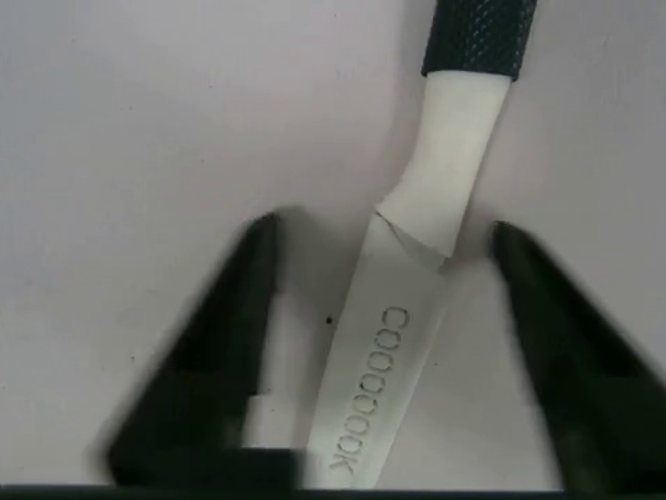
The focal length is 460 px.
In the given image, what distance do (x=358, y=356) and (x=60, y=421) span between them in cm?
9.9

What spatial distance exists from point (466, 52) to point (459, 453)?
0.421 feet

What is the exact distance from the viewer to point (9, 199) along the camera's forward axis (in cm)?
13.6

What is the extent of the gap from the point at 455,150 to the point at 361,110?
3.0 centimetres

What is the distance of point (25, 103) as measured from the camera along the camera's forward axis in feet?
0.432

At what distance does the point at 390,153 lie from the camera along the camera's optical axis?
0.439 feet

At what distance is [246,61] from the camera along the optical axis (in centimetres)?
13.0

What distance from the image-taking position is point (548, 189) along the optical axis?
13.7 cm

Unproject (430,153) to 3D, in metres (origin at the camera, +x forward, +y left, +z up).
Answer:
(0.128, -0.028, 0.027)

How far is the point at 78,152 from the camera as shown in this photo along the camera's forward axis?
0.440 ft

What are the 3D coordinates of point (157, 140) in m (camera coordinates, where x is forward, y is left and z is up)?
(0.134, 0.051, 0.032)

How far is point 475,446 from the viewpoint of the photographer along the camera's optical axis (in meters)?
0.155

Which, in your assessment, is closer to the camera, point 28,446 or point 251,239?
point 251,239

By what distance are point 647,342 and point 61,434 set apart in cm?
19.6

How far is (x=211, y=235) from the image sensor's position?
139mm

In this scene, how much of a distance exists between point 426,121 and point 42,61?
0.356ft

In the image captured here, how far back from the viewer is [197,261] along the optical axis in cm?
14.0

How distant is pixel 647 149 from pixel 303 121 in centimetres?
10.6

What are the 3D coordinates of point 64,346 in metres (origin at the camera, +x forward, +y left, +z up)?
(0.145, 0.084, -0.030)
